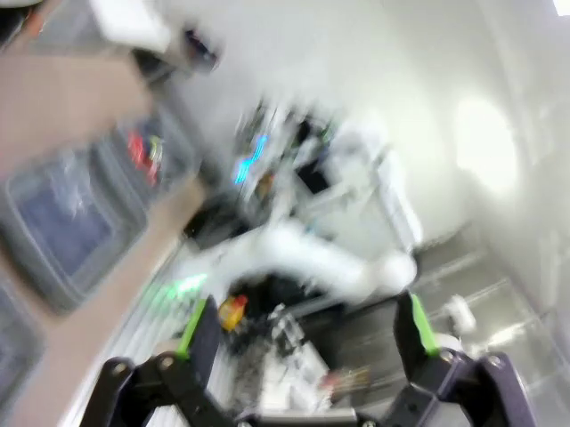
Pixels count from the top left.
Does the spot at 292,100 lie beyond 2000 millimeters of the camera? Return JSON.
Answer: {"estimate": true}
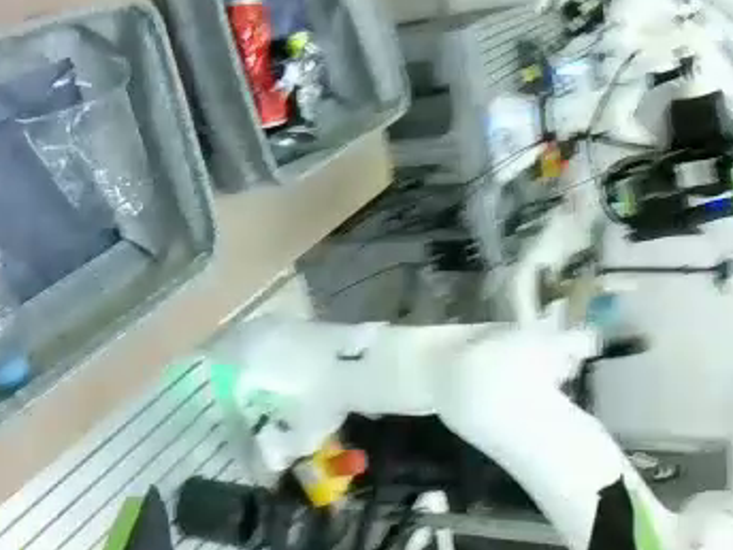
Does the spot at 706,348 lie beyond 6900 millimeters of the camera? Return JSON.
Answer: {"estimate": false}
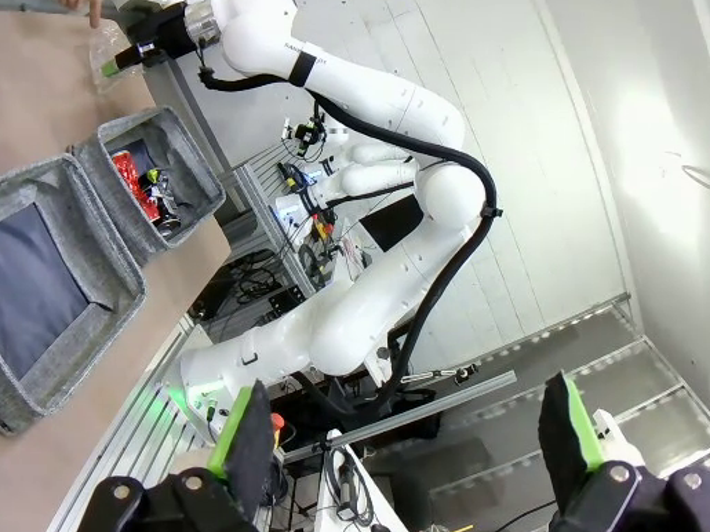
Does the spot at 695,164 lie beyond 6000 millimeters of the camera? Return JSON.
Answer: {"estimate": false}
